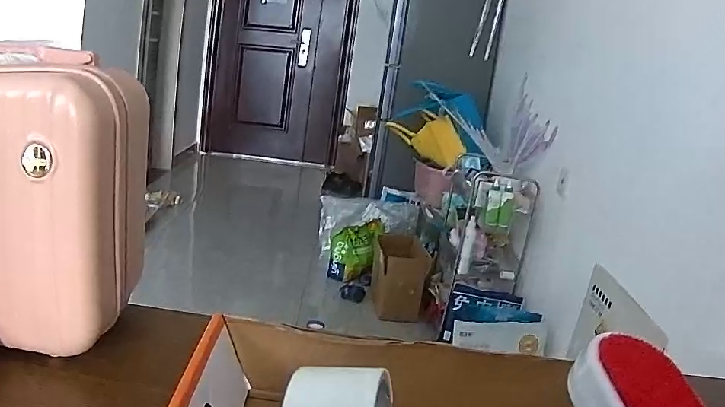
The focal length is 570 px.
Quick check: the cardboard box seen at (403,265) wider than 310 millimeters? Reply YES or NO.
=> NO
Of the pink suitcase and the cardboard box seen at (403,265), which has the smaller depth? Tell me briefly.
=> The pink suitcase is nearer the lens.
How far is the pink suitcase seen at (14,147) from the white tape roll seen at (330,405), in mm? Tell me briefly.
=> ~349 millimeters
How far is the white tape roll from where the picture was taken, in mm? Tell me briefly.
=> 133 millimeters from the camera.
